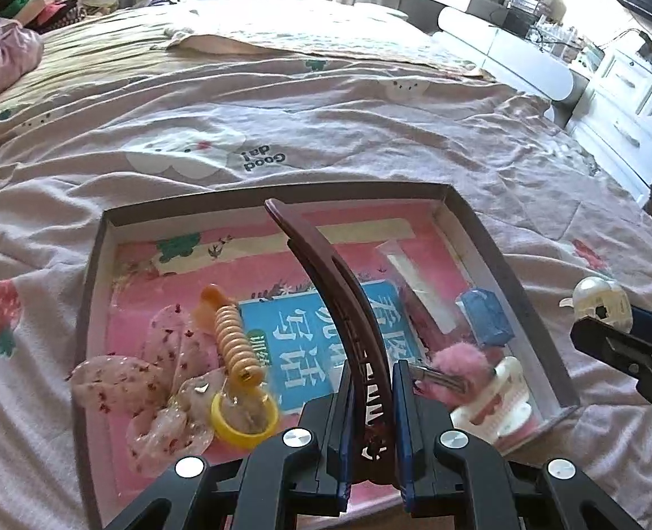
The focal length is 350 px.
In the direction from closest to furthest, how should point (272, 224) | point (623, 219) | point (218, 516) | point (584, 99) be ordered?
point (218, 516) < point (272, 224) < point (623, 219) < point (584, 99)

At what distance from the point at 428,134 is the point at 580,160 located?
0.348 metres

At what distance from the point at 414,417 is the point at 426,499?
2.5cm

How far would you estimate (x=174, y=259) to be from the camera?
25.3 centimetres

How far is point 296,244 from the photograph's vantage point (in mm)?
92

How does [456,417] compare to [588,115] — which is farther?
[588,115]

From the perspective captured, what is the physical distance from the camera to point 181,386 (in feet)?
0.557

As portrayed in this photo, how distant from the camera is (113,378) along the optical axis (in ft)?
0.506

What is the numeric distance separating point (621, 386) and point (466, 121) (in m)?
0.446

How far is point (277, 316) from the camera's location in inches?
9.17

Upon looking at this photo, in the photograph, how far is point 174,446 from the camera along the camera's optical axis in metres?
0.142

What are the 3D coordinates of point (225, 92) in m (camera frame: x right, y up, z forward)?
(-0.149, 0.245, 0.441)

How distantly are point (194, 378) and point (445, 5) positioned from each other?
8.116 ft

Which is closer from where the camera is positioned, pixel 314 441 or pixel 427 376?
pixel 314 441

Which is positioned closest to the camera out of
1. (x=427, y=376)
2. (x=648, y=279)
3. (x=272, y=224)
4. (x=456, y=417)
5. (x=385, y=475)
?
(x=385, y=475)

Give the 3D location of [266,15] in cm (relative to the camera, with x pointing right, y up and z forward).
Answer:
(-21.8, 78.7, 88.9)

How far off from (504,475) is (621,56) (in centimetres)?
160.3

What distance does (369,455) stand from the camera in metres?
0.096

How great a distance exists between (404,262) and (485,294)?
2.51 inches

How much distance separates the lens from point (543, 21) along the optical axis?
1.331 m

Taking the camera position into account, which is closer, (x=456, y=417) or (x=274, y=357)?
(x=456, y=417)

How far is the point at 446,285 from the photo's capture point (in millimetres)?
273

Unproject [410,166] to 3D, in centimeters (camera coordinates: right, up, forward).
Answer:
(9.5, 11.5, 38.4)
